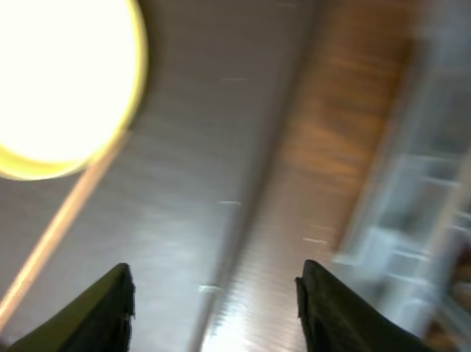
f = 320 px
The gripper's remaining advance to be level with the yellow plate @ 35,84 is 8.2 inches.
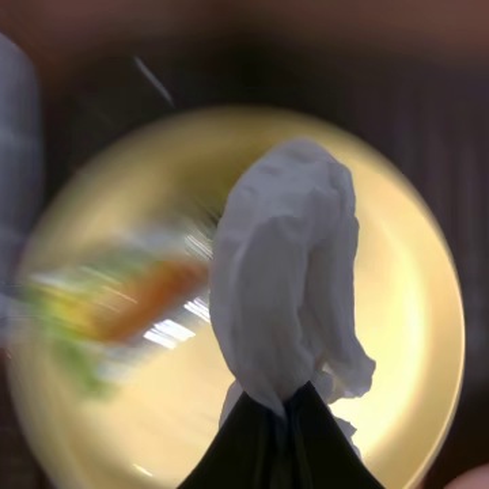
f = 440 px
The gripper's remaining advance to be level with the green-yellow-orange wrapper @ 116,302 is 3.0 inches.
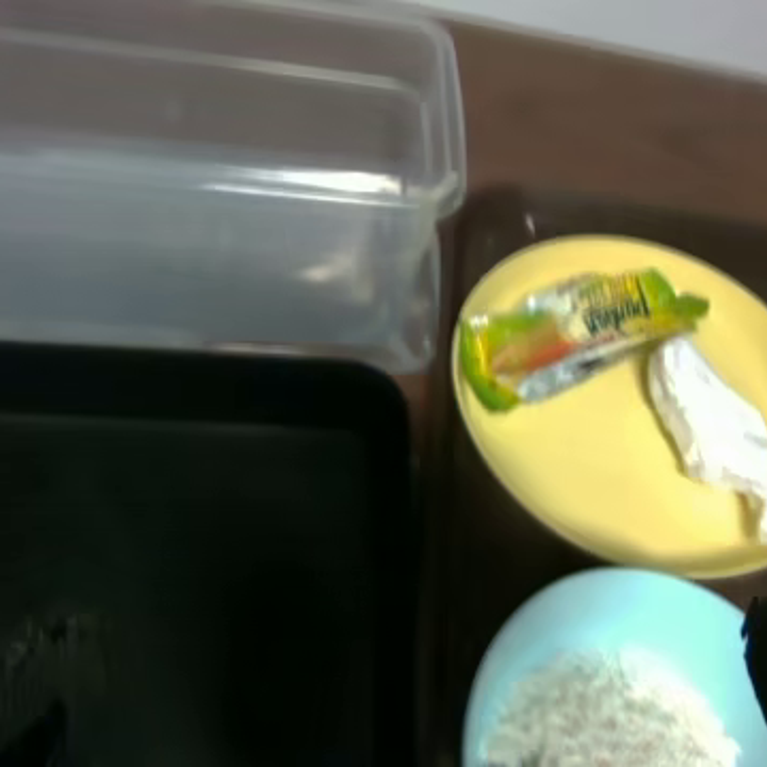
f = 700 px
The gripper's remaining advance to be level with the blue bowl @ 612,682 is 4.4 inches.
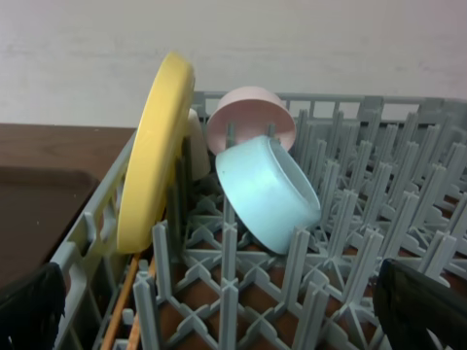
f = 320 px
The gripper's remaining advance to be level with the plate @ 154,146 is 4.9 inches.
